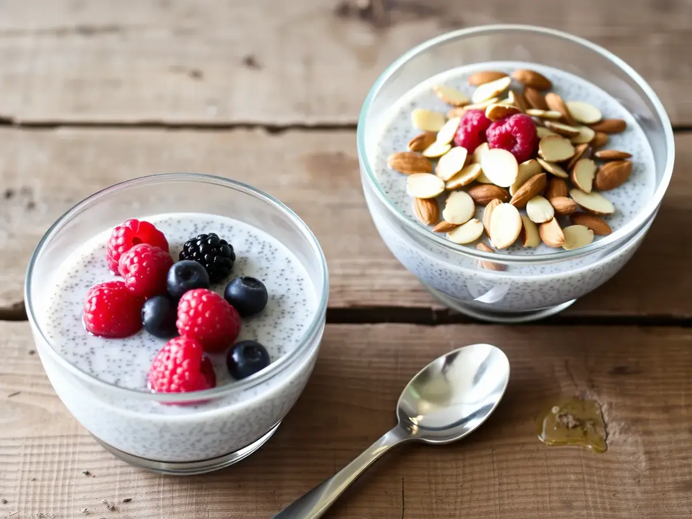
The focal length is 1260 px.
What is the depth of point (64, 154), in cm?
54.9
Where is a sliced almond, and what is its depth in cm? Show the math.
Location: (504, 225)
Opposite edges: (501, 248), (508, 203)
Apparent span = √((508 − 501)² + (248 − 203)²) = 46 px
Actual span ≈ 1.7 cm
Depth = focal length × actual span ÷ apparent span = 1260 × 1.7 ÷ 46 = 46.6 cm
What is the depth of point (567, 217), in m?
0.485
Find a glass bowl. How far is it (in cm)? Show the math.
Location: (509, 271)
Opposite edges: (492, 318), (529, 27)
Apparent span = √((529 − 492)² + (318 − 27)²) = 293 px
Actual span ≈ 11.4 cm
Depth = focal length × actual span ÷ apparent span = 1260 × 11.4 ÷ 293 = 49.0 cm
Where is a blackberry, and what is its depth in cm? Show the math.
Location: (210, 255)
Opposite edges: (187, 241), (232, 267)
Apparent span = √((232 − 187)² + (267 − 241)²) = 52 px
Actual span ≈ 1.9 cm
Depth = focal length × actual span ÷ apparent span = 1260 × 1.9 ÷ 52 = 46.0 cm
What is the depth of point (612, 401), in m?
0.479
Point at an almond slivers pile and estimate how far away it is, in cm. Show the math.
Location: (508, 179)
Opposite edges: (387, 160), (628, 173)
Apparent span = √((628 − 387)² + (173 − 160)²) = 241 px
Actual span ≈ 9.4 cm
Depth = focal length × actual span ÷ apparent span = 1260 × 9.4 ÷ 241 = 49.1 cm
